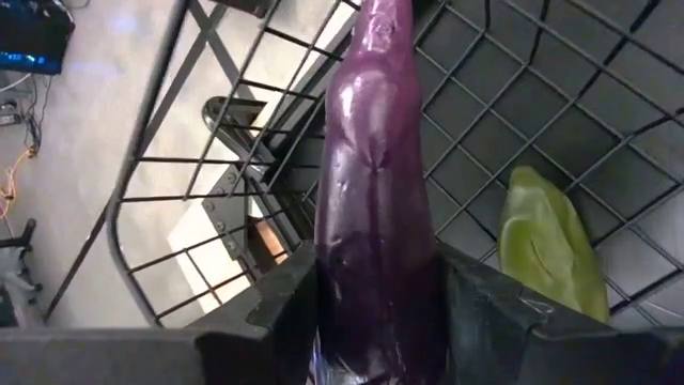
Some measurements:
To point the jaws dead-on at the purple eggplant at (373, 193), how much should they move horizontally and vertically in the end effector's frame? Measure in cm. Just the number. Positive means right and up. [-0.3, 2.8]
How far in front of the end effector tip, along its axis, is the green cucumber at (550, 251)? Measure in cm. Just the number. 3.7
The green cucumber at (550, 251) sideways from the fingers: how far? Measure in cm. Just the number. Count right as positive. 8.0
